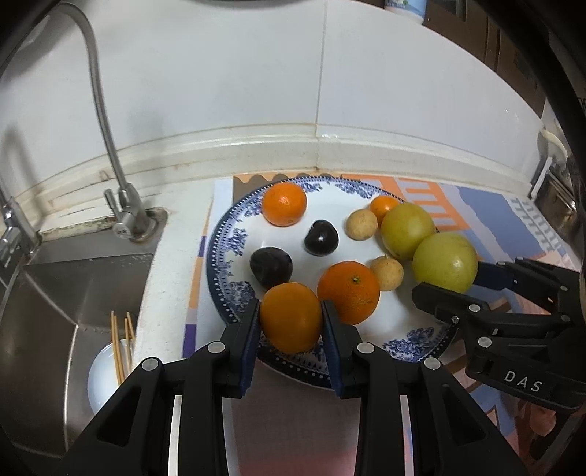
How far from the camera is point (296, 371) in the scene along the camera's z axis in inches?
4.25

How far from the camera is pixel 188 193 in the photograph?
0.803ft

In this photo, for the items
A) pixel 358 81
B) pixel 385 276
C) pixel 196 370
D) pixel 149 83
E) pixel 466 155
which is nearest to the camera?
pixel 196 370

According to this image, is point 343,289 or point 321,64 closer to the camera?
point 343,289

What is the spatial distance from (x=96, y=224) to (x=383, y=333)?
1.130 feet

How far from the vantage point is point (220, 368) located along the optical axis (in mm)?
69

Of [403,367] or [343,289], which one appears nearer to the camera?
[403,367]

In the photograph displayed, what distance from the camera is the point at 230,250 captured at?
17.0 cm

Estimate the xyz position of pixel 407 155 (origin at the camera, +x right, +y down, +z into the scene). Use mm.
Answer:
(175, -139, 283)

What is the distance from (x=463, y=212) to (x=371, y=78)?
8.74 inches

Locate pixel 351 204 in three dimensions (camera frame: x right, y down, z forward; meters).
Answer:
(0.064, -0.047, 0.228)

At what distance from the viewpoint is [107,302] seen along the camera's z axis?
0.24 metres

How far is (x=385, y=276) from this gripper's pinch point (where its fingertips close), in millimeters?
70

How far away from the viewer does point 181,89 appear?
190 millimetres

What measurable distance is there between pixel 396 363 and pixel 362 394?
0.02 meters

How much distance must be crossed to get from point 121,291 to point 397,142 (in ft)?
1.41

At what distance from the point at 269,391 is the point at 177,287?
0.10 meters

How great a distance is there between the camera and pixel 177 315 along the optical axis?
5.58 inches

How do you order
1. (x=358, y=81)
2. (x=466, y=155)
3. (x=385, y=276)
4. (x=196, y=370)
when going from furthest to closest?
(x=466, y=155), (x=358, y=81), (x=385, y=276), (x=196, y=370)

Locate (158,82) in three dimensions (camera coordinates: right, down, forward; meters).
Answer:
(-0.154, -0.194, 0.174)

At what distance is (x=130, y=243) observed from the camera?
0.675 feet

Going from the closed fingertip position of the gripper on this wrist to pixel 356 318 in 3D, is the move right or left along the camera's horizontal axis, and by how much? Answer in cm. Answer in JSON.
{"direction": "right", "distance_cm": 3.9}

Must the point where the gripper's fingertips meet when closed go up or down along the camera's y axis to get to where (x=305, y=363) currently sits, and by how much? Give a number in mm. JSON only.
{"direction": "down", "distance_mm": 28}

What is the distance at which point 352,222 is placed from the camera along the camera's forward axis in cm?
18.5

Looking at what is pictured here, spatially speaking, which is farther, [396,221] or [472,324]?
[396,221]

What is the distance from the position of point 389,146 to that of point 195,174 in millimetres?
267

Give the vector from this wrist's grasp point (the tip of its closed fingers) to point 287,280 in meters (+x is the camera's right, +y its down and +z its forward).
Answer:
(-0.002, -0.013, 0.025)
